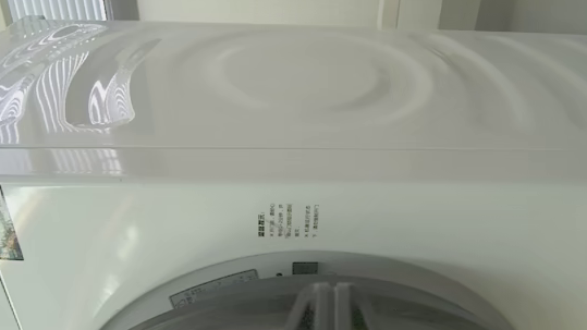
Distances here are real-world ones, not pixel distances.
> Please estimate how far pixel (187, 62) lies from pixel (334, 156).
0.287 m.
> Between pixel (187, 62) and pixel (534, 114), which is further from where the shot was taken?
Pixel (187, 62).
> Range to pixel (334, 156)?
0.432 m.
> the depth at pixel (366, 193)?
0.401 m.
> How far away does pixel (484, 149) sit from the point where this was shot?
0.453 m.
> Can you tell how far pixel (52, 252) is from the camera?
0.408 m.
